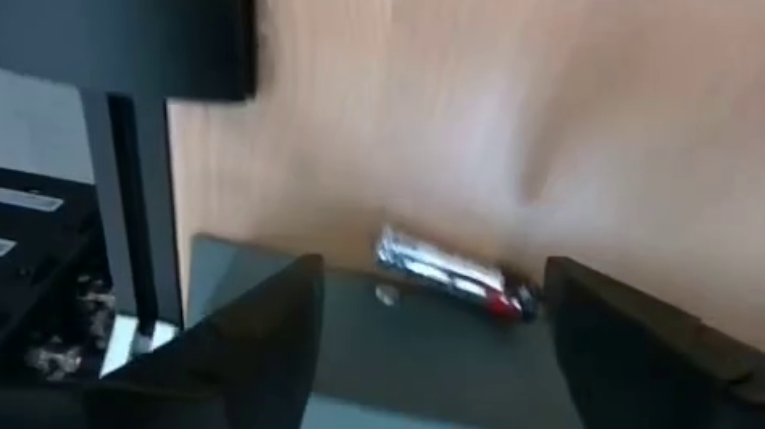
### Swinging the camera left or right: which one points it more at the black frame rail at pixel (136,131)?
left

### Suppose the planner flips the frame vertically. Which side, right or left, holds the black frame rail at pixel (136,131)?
left

